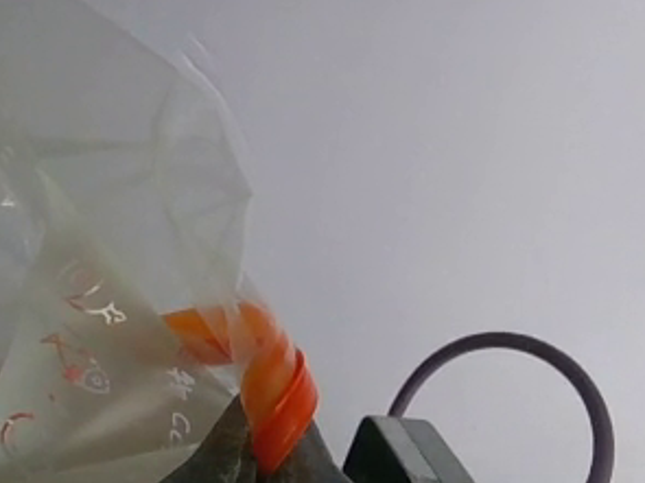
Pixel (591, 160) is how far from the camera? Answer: Around 0.693m
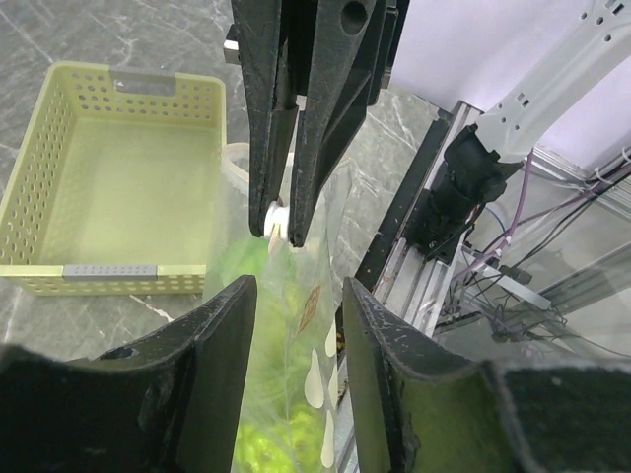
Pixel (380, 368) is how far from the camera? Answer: Around 0.073m
